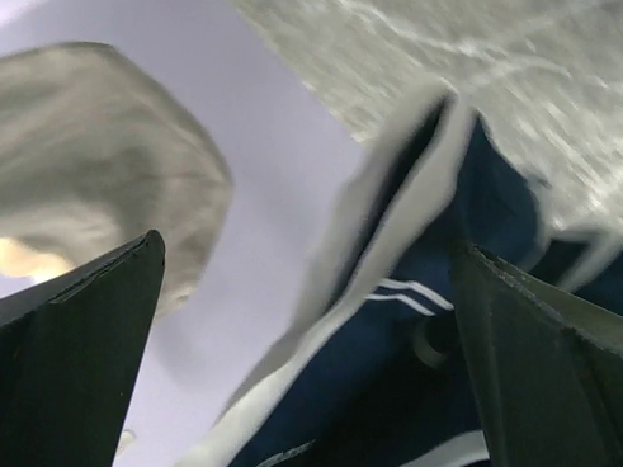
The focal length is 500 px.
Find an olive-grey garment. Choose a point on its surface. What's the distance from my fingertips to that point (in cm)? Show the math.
Where the fingertips would meet: at (305, 246), depth ≈ 14.9 cm
Olive-grey garment: at (57, 151), depth ≈ 39.5 cm
Ahead = object depth − fingertip depth = 39.5 − 14.9 = 24.6 cm
Right of the fingertips ≈ -20.9 cm
Down from the fingertips ≈ -4.6 cm
Distance = √(ahead² + right² + down²) = √(24.6² + (-20.9)² + (-4.6)²) = 32.6 cm
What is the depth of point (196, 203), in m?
0.431
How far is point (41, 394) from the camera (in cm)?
8.6
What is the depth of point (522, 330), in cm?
9.3
